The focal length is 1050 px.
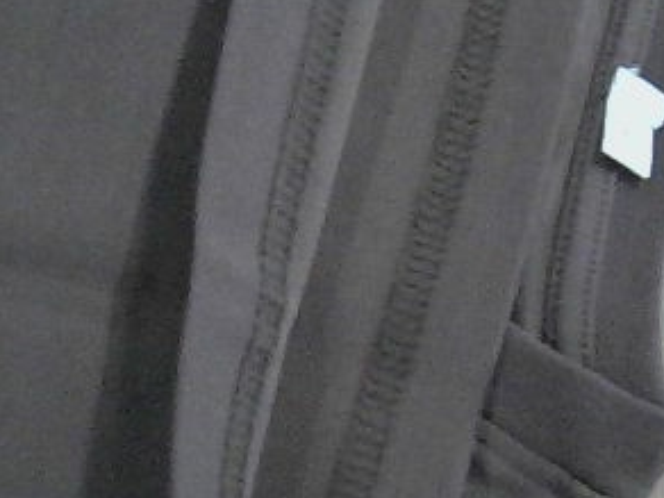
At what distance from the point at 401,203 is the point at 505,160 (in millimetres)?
22

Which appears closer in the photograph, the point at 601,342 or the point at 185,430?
the point at 185,430

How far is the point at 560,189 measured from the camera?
0.633 feet

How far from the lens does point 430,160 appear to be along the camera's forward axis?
186 millimetres

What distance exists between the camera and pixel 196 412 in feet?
0.539

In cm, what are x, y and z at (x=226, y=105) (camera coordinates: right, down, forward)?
(-1.7, -2.4, 17.8)

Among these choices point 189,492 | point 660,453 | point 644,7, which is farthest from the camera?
point 644,7

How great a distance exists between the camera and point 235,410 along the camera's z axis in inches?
6.55

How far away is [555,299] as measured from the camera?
18.8 cm

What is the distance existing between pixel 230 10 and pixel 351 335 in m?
0.059

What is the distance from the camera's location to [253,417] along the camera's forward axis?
0.167 m

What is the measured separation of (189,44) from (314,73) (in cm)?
2.1

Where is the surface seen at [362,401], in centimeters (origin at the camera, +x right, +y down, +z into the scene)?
(0.5, 2.5, 17.2)

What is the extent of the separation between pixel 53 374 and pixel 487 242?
0.076 m

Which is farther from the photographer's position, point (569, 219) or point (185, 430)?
point (569, 219)

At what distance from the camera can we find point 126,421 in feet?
0.529

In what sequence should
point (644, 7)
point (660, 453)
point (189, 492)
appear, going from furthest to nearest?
point (644, 7) → point (660, 453) → point (189, 492)

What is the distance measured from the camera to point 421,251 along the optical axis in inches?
7.14

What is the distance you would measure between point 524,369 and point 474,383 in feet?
0.034

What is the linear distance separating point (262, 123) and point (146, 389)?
0.159 ft

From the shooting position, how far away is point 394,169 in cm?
18.4

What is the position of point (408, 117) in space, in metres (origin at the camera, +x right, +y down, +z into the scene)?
(0.014, -0.023, 0.187)
